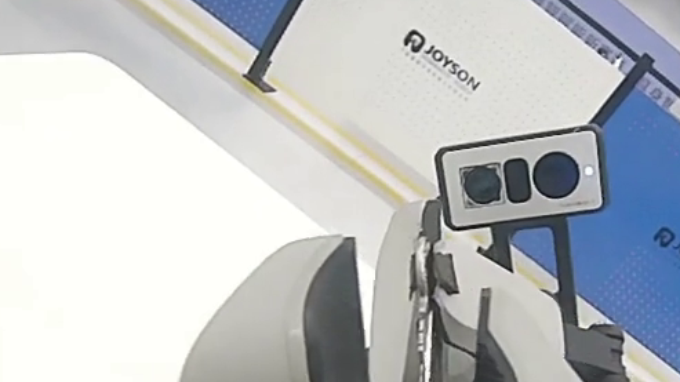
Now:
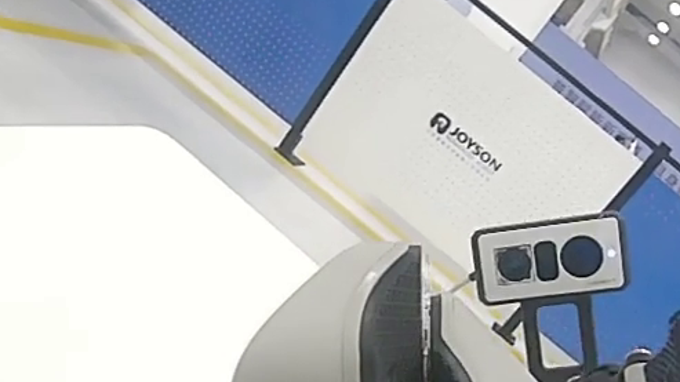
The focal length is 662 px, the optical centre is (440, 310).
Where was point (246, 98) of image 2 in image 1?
[209, 22]
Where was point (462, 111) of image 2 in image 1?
[437, 27]
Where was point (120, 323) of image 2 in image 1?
[62, 266]
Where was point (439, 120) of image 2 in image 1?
[413, 38]
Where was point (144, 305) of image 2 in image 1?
[88, 246]
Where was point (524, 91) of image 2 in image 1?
[502, 4]
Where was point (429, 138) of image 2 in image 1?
[403, 58]
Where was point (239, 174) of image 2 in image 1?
[207, 105]
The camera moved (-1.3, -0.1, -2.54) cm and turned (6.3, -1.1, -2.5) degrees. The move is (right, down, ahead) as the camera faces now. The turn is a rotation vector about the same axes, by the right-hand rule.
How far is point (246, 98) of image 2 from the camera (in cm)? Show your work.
Same point in image 1: (209, 22)
Lens distortion: small
Without the rotation = (209, 22) rotated by (-6.3, 1.1, 2.5) degrees = (243, 97)
Disparity in x = 243 - 246 = -3 px, too small to triangulate
Depth: about 323.5 cm
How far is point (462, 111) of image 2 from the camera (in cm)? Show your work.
Same point in image 1: (437, 27)
Lens distortion: small
Without the rotation = (437, 27) rotated by (-6.3, 1.1, 2.5) degrees = (460, 110)
Disparity in x = 460 - 462 = -2 px, too small to triangulate
Depth: about 309.2 cm
